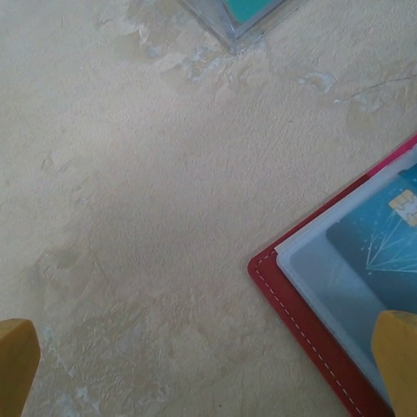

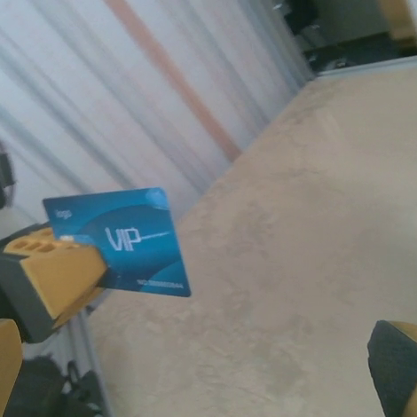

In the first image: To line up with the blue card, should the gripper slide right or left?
right

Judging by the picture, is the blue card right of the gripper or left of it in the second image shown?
left

